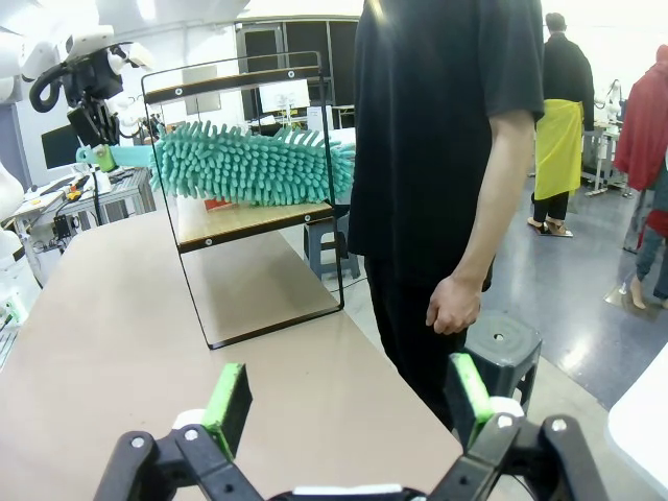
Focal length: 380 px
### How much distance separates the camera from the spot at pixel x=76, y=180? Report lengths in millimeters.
The depth is 2526 mm.

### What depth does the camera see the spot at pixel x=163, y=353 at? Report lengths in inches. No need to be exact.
It's 20 in away.

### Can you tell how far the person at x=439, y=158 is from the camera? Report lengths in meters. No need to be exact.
Depth: 0.53 m.

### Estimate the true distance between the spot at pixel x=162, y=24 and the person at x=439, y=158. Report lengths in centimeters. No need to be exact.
640 cm

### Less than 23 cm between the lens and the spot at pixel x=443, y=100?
no

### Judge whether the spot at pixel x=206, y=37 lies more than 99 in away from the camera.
yes

